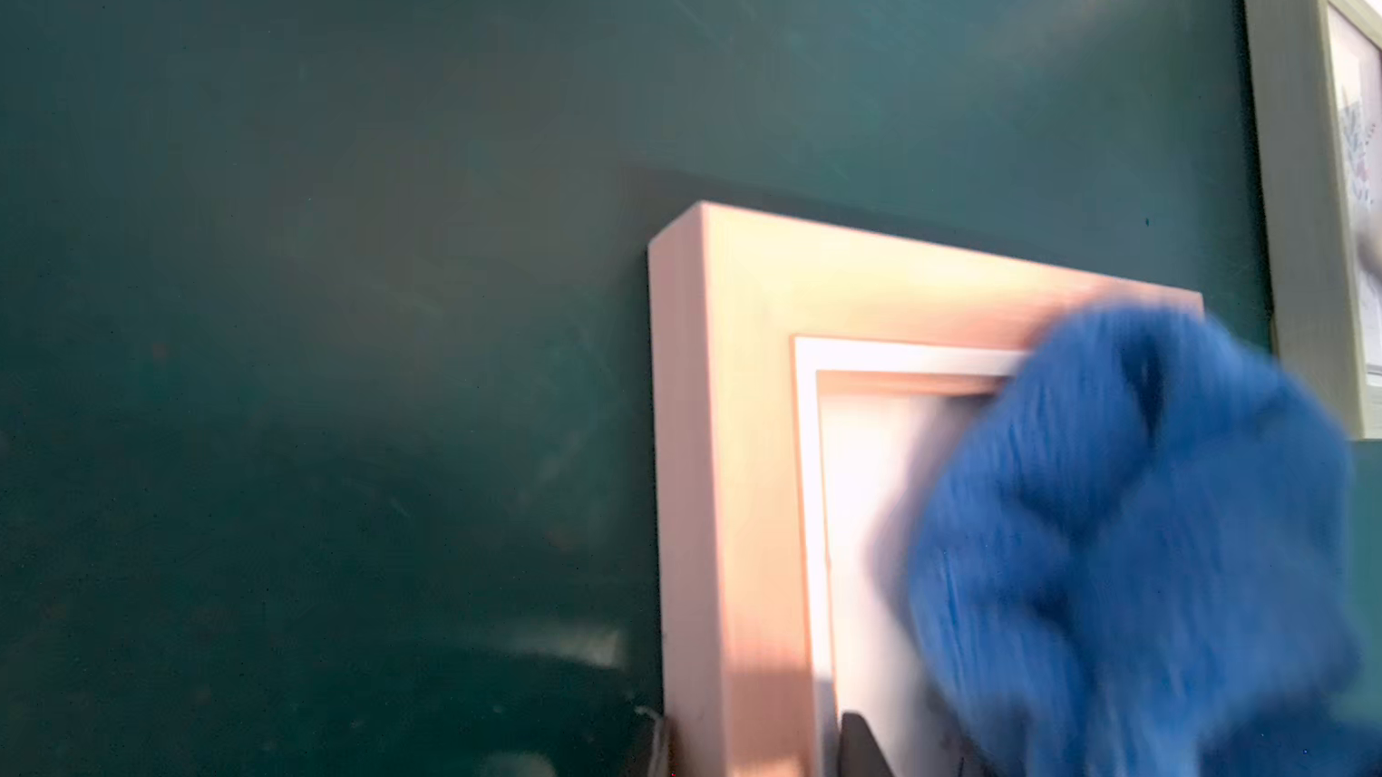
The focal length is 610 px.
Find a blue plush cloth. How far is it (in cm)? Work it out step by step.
Position in the image: (1134, 632)
Opposite edges: (920, 648), (1342, 568)
Span in the image = sqrt((1342 - 920)**2 + (648 - 568)**2) = 430 px
Actual span ~ 6.5 cm
Depth = focal length * actual span / span in the image = 610 * 6.5 / 430 = 9.2 cm
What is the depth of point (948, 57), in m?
0.145
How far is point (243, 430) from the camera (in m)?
0.075
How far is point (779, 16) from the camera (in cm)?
12.1
